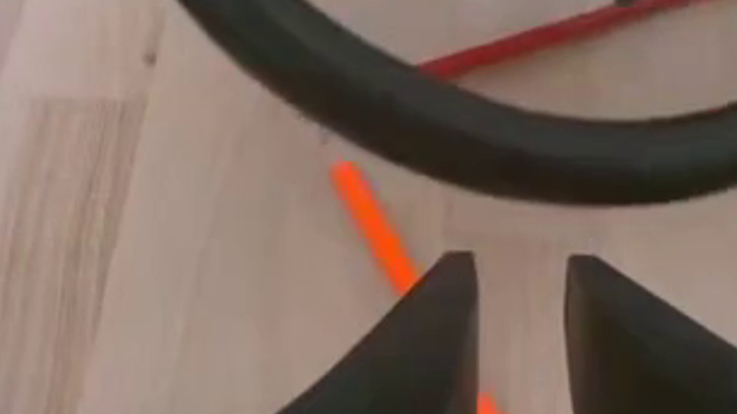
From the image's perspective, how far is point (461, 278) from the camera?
94 mm

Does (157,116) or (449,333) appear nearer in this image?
(449,333)

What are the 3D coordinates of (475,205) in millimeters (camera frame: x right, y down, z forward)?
(33, 0, 233)

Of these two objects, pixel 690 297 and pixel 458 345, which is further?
pixel 690 297

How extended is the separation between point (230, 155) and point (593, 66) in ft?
0.396

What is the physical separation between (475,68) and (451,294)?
17.6 centimetres

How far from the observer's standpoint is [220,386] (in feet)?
0.701

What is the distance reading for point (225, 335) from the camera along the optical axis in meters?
0.219

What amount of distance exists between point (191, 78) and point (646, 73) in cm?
14.8

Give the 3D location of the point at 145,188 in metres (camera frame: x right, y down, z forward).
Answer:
(-0.065, -0.006, 0.240)

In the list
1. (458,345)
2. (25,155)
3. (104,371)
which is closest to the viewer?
(458,345)

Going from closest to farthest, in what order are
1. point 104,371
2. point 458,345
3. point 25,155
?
point 458,345, point 104,371, point 25,155

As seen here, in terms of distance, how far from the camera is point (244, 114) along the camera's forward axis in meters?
0.249

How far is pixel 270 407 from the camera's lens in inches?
8.29

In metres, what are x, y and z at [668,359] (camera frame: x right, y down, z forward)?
(0.028, 0.014, 0.072)

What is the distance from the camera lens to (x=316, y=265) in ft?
0.744

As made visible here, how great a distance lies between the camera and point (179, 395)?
21.3 centimetres

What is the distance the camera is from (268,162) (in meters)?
0.241

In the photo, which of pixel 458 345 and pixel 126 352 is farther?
pixel 126 352

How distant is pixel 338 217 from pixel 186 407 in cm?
6.5

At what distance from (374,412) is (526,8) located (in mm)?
223

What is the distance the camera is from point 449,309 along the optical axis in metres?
0.083

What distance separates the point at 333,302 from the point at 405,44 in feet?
0.297
